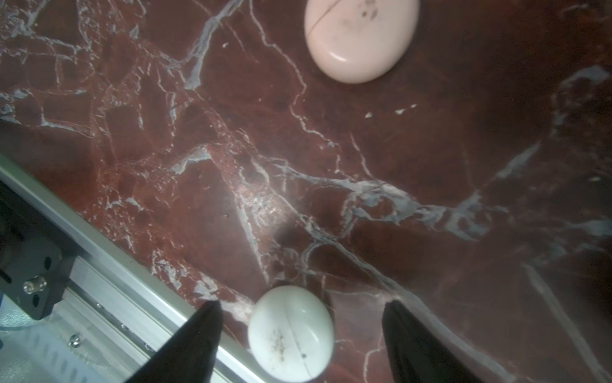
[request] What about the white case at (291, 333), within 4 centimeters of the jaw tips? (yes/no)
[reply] Yes
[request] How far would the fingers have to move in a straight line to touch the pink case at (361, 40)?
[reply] Roughly 11.2 centimeters
